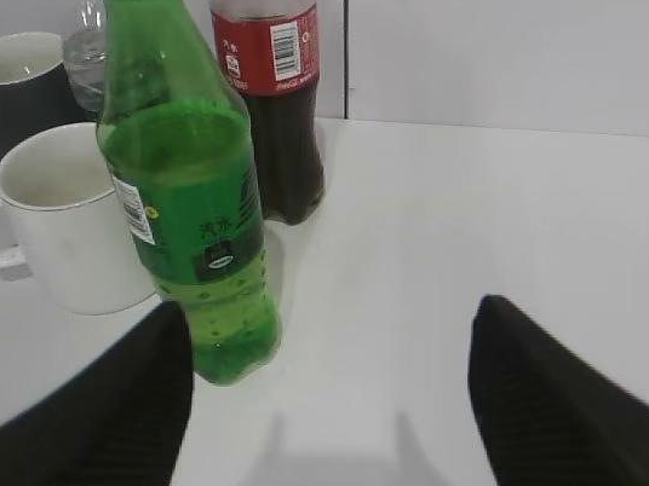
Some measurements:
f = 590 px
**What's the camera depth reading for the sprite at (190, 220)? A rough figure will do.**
224mm, roughly.

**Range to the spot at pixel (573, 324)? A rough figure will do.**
That's 352mm.

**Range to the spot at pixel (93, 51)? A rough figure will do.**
I'd estimate 346mm.

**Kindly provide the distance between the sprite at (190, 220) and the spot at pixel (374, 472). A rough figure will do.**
Just about 159mm.

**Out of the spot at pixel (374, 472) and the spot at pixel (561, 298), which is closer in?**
The spot at pixel (374, 472) is in front.

